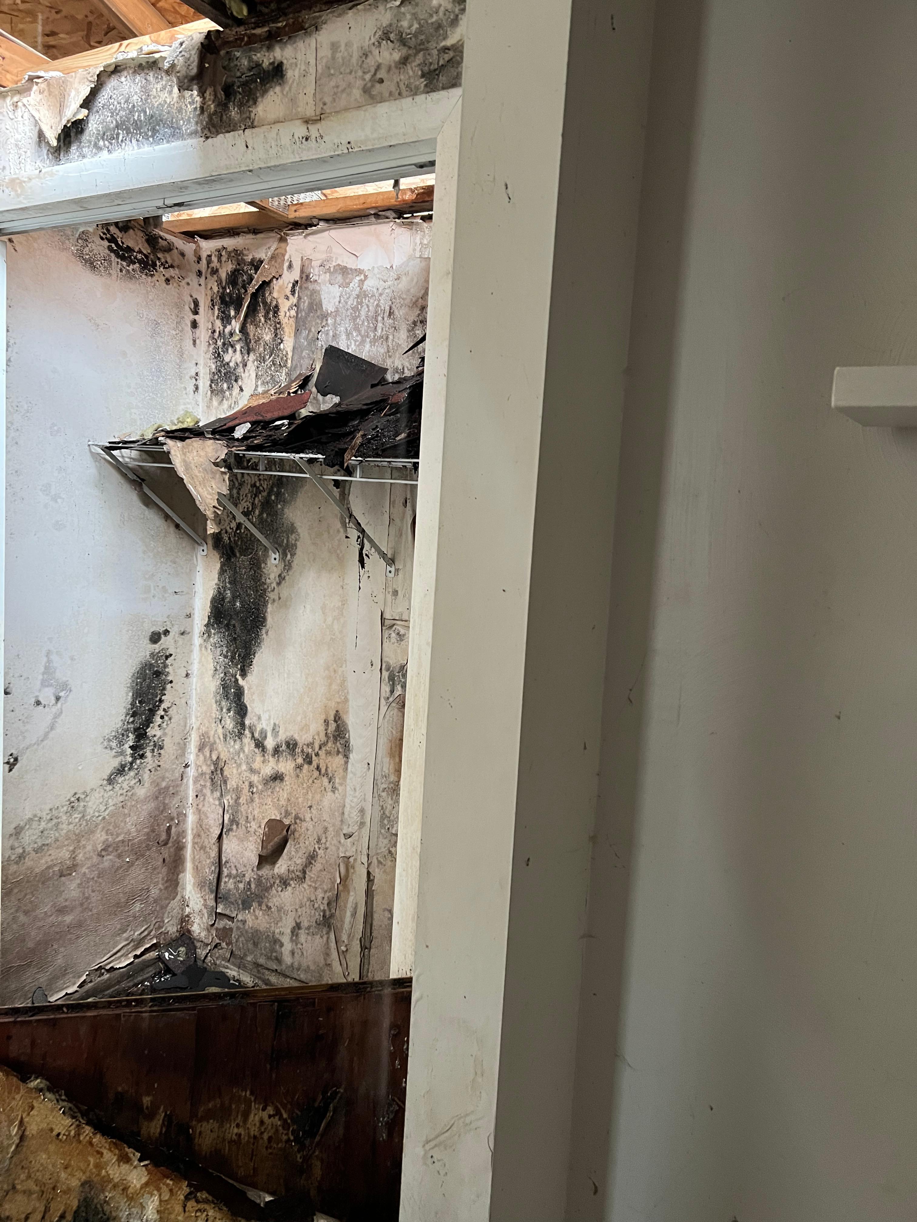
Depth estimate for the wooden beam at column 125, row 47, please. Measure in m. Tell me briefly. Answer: The depth is 2.23 m.
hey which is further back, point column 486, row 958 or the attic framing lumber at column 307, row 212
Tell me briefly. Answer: The attic framing lumber at column 307, row 212 is further.
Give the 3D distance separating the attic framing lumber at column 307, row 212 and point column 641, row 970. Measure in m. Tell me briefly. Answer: About 2.73 m apart.
